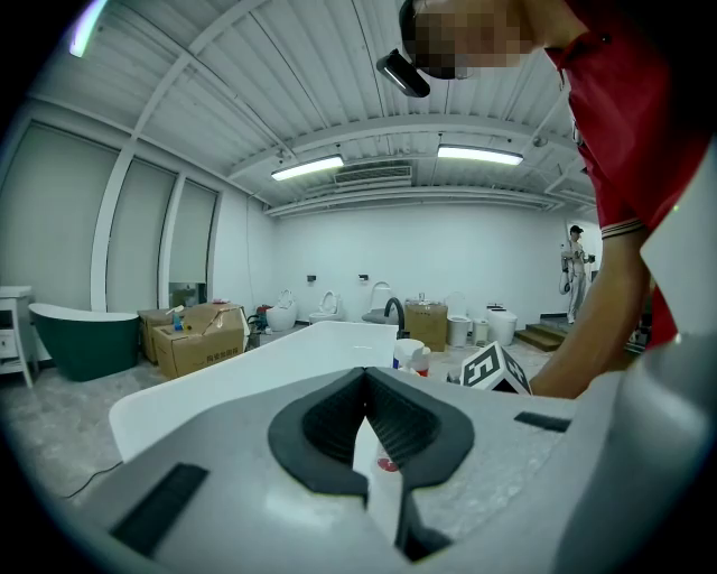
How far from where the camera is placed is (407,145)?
2.039 meters

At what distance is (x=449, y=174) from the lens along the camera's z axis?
2596 mm

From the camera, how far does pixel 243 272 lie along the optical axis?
121.22 inches

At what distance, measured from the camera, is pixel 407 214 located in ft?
10.484

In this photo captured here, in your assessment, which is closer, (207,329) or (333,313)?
(207,329)

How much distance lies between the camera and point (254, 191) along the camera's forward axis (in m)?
2.936

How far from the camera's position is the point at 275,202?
3.539 metres

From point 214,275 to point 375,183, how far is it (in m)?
3.323

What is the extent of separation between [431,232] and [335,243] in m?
1.982

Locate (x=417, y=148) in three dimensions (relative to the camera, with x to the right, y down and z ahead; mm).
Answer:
(865, -2088, 2077)

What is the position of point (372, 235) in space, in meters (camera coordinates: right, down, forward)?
(0.250, -1.021, 3.352)

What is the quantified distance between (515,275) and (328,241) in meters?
3.943

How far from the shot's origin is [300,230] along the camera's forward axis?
373.4 cm

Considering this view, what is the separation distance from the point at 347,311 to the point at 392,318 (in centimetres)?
95.0

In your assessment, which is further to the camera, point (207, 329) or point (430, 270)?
point (430, 270)

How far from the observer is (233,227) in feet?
9.145

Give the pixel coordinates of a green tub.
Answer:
(73, 335)

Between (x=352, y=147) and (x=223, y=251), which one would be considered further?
(x=223, y=251)
